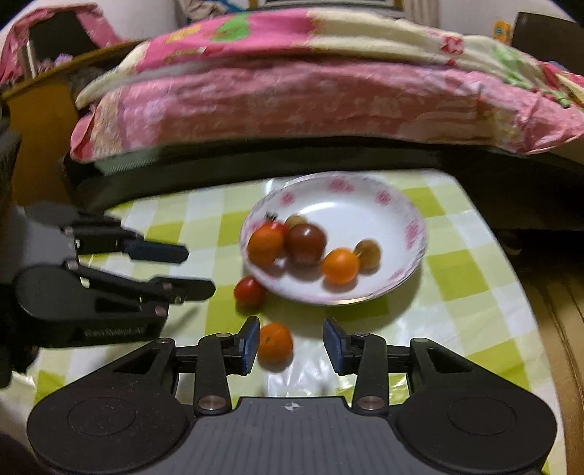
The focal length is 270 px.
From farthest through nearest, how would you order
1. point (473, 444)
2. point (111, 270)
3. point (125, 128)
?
point (125, 128) → point (111, 270) → point (473, 444)

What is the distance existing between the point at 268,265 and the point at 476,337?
199mm

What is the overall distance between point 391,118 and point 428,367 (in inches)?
13.31

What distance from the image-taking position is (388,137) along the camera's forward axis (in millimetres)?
325

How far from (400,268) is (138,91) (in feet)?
1.448

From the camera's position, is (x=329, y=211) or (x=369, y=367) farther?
(x=329, y=211)

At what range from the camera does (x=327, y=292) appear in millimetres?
236

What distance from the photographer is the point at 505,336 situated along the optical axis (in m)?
0.180

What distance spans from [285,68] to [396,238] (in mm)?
263

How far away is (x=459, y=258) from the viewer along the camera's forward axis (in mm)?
246

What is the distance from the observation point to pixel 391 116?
307 millimetres

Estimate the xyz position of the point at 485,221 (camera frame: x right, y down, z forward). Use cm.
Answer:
(35.1, -6.6, 40.4)

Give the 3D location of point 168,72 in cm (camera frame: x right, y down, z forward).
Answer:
(-19.6, -28.7, 31.5)

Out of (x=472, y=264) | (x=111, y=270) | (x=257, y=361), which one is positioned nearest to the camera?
(x=257, y=361)

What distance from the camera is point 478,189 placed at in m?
0.361

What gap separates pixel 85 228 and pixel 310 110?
0.961 ft

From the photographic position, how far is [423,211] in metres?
0.299

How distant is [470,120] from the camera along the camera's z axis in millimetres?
291

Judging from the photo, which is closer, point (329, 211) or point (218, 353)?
point (218, 353)

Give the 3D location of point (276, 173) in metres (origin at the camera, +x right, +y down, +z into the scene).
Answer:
(-0.025, -0.118, 0.369)

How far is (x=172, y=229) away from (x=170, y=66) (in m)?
0.262

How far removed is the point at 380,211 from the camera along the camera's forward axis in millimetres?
290

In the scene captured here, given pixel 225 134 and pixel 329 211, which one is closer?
pixel 329 211
